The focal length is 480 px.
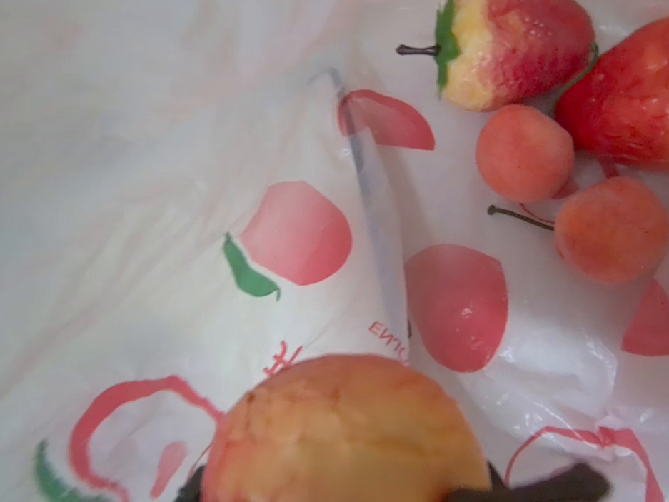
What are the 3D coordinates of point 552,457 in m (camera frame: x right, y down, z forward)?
(0.090, 0.078, 0.200)

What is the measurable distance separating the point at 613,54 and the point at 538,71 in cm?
3.0

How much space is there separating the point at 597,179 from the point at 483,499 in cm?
18.7

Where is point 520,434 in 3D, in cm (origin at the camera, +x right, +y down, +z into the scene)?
(7.9, 7.2, 20.7)

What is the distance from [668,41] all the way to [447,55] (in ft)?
0.286

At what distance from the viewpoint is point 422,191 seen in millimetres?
247

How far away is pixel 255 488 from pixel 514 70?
19.5 centimetres

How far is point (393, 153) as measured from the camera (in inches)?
10.19

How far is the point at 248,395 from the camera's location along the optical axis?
8.5cm

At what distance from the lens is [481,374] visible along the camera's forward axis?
21.8cm

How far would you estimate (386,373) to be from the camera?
82 mm

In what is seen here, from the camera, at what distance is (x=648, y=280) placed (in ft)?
0.653

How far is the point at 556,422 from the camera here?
20.2 cm

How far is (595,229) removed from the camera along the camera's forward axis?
185mm

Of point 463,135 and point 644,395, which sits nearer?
point 644,395

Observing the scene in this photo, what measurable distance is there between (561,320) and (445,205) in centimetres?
7.2

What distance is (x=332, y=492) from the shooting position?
0.071m

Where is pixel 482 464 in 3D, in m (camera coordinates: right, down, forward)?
(0.024, 0.032, 0.081)

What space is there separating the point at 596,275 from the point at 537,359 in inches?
1.66
